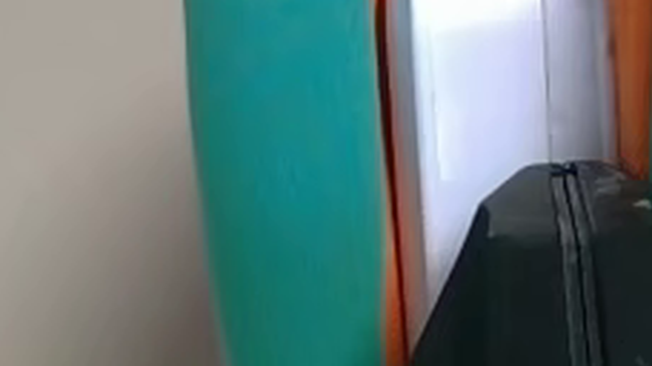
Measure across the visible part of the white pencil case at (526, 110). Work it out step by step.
True size ≈ 2.4 cm
Opposite edges: (395, 120), (611, 104)
Size in pixels = sqrt((611 - 395)^2 + (120 - 104)^2) = 217 px
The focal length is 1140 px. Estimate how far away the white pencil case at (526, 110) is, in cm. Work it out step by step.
Distance = focal length * true size / size in pixels = 1140 * 2.4 / 217 = 12.6 cm
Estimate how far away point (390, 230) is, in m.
0.128
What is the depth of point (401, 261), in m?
0.129
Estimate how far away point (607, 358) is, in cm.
8.6
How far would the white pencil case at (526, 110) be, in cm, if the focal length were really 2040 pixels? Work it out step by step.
Distance = focal length * true size / size in pixels = 2040 * 2.4 / 217 = 22.6 cm
